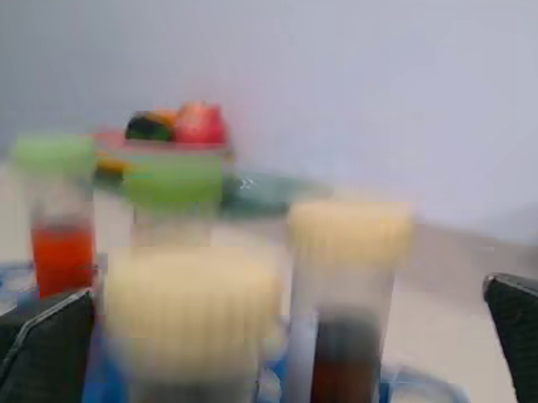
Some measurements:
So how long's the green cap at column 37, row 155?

0.03 m

